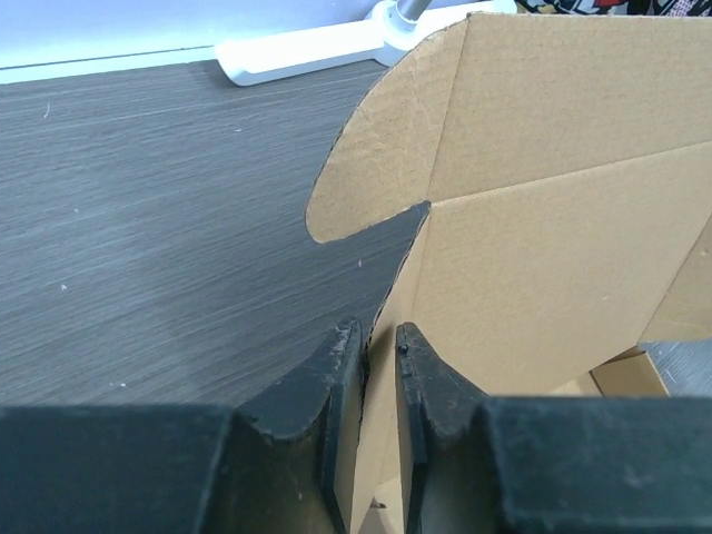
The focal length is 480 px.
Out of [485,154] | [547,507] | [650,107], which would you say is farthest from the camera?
[650,107]

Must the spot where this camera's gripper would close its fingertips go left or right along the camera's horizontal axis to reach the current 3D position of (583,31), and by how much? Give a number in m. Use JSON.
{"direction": "right", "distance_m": 0.067}

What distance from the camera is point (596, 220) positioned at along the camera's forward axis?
223mm

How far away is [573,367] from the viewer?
32.2cm

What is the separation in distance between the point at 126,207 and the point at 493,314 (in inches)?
10.21

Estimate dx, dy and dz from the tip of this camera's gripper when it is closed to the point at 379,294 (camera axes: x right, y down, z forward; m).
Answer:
(0.013, 0.003, 0.232)

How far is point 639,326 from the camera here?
34.4cm

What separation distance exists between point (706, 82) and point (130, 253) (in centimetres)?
34.0

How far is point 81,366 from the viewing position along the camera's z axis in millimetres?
296

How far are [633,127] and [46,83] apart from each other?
37.9 centimetres

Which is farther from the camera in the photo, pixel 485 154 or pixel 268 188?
pixel 268 188

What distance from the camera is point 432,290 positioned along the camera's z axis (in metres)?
0.190

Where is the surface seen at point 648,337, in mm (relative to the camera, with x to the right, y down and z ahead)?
(230, 56, 363)

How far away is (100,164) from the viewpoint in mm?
345

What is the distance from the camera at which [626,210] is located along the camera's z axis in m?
0.233

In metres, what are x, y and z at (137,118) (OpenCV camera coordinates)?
(-0.162, -0.111, 0.367)

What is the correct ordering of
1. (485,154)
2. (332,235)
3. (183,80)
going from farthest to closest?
(183,80), (485,154), (332,235)

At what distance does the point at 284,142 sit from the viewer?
403mm

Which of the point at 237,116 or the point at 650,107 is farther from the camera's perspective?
the point at 237,116

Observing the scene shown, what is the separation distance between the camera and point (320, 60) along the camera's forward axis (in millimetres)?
428

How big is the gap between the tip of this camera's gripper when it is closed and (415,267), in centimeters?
3.5

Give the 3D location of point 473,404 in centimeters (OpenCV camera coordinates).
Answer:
(2.0, 2.3, 8.0)

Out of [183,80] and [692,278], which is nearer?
[692,278]

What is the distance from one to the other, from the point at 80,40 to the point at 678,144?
0.399 m

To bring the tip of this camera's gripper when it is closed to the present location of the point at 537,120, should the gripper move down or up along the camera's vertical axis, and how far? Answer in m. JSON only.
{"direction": "up", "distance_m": 0.070}

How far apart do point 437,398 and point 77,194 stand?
1.077ft

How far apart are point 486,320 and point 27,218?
0.291m
